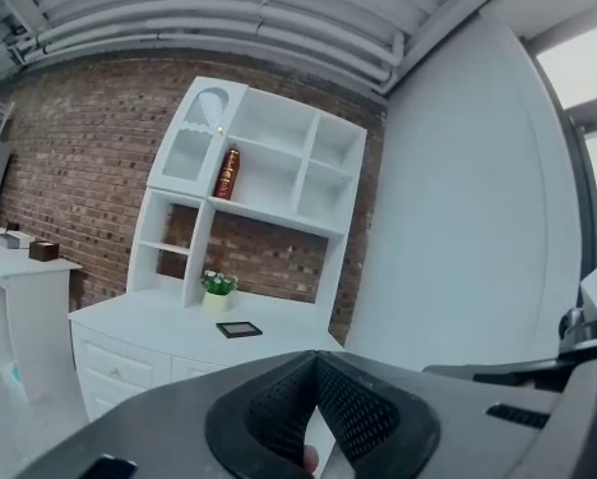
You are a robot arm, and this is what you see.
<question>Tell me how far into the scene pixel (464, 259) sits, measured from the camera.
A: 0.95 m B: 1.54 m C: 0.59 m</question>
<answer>C</answer>
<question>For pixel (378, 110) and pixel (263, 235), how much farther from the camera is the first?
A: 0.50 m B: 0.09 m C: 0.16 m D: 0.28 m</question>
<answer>D</answer>
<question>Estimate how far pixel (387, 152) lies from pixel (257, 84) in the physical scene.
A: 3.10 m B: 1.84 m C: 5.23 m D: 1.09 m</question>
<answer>D</answer>
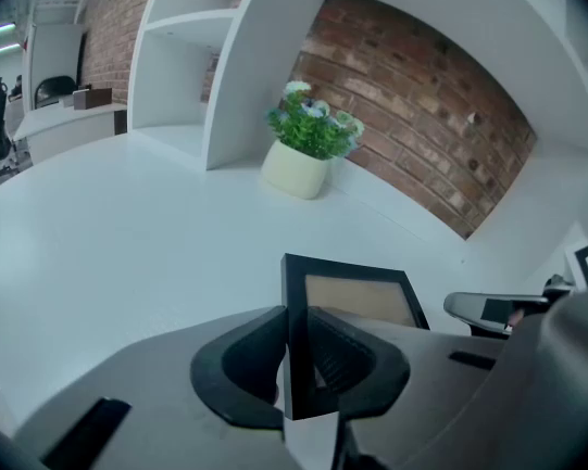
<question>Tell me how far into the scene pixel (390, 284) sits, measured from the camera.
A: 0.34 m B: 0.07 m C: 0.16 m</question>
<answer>C</answer>
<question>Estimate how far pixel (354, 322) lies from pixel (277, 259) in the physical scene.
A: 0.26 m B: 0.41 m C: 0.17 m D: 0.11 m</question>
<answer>D</answer>
